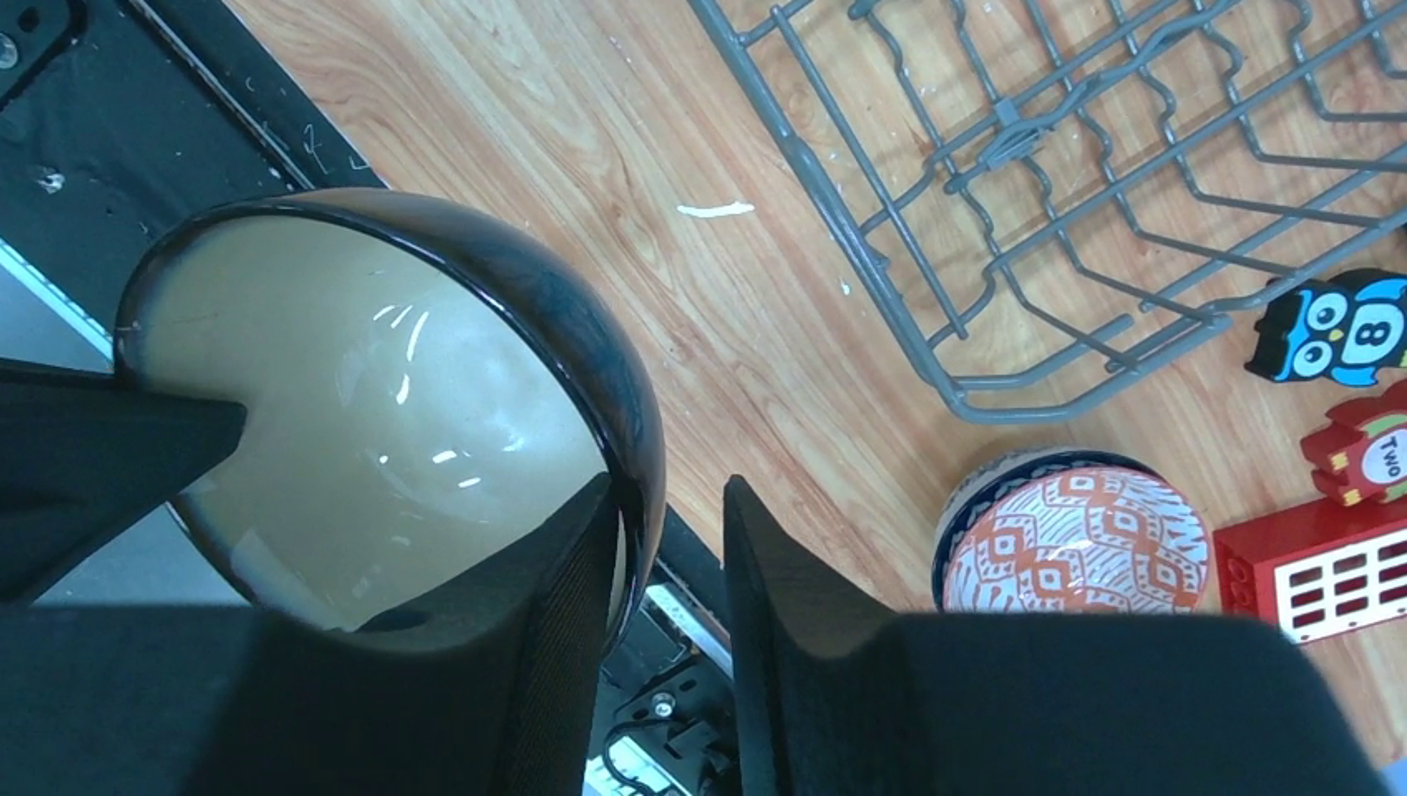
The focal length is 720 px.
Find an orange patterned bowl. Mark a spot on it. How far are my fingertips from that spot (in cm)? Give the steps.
Where the fingertips would meet: pixel (668, 487), depth ≈ 14.9 cm
Orange patterned bowl: pixel (1087, 543), depth ≈ 35.8 cm
Forward = object depth − fingertip depth = 35.8 − 14.9 = 20.9 cm
Right of the fingertips ≈ 20.3 cm
Down from the fingertips ≈ 5.6 cm
Distance = √(forward² + right² + down²) = √(20.9² + 20.3² + 5.6²) = 29.7 cm
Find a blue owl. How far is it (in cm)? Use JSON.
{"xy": [1331, 327], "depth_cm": 33.1}
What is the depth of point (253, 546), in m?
0.179
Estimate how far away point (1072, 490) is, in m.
0.347
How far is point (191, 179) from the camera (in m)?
0.313
